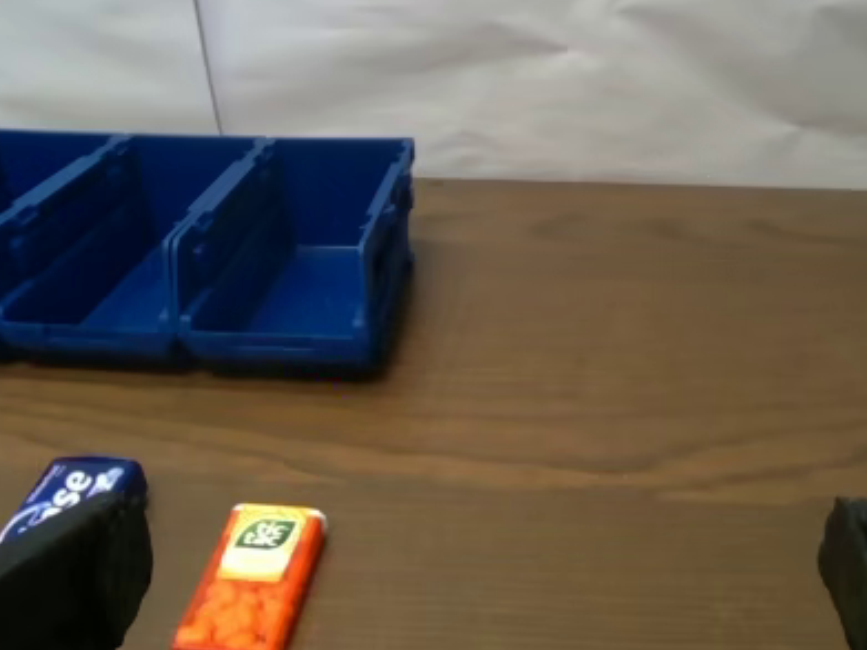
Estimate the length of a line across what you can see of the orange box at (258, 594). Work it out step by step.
True size ≈ 3.7 cm
Edge pixels: (204, 575), (298, 608)
Size in pixels = √((298 − 204)² + (608 − 575)²) = 100 px
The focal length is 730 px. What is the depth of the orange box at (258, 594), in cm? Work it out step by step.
Depth = focal length × true size / size in pixels = 730 × 3.7 / 100 = 27.0 cm
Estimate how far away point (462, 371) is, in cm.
39.5
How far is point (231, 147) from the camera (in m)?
0.466
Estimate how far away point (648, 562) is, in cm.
28.9
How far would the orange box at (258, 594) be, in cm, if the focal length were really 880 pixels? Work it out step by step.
Depth = focal length × true size / size in pixels = 880 × 3.7 / 100 = 32.6 cm
